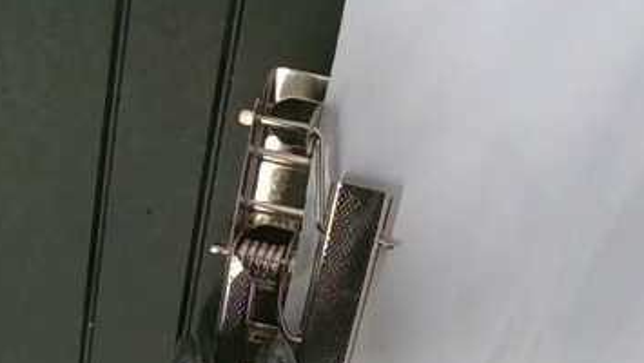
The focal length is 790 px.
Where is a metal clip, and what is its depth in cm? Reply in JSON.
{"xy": [287, 144], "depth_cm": 13.9}
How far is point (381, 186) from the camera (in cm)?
14.0
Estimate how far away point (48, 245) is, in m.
0.156
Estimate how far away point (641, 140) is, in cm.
13.0
